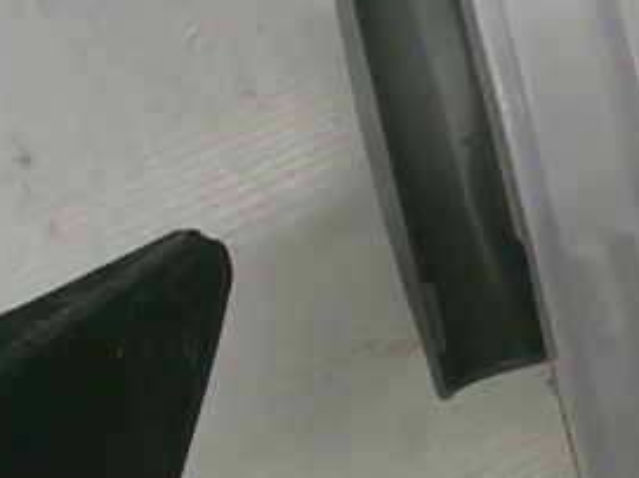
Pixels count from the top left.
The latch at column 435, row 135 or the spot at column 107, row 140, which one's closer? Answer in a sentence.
Between the spot at column 107, row 140 and the latch at column 435, row 135, the one that comes first in depth is the latch at column 435, row 135.
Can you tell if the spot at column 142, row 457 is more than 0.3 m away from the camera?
no
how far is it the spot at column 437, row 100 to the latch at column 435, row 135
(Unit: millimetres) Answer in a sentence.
The real-world distance between the spot at column 437, row 100 and the latch at column 435, row 135 is approximately 7 mm.
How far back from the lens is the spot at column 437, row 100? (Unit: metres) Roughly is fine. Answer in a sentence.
Measured from the camera, the spot at column 437, row 100 is 0.19 m away.
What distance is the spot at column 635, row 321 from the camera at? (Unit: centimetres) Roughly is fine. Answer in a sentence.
From the viewpoint of this photo, the spot at column 635, row 321 is 17 cm away.
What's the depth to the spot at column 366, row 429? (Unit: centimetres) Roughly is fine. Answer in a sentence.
The spot at column 366, row 429 sits 32 cm from the camera.
